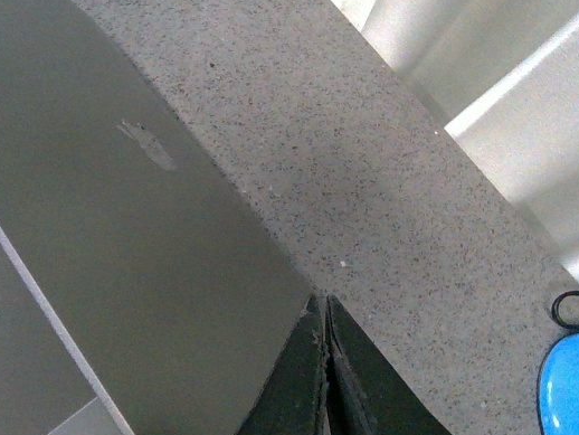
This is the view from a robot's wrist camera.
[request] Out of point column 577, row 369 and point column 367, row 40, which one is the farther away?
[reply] Point column 367, row 40 is the farther one.
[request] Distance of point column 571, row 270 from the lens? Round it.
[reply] I'd estimate 15 inches.
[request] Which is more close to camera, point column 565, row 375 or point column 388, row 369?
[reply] Point column 388, row 369 is closer.
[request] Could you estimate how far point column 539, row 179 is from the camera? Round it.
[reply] Roughly 15 inches.
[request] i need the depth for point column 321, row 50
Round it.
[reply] I'd estimate 15 inches.
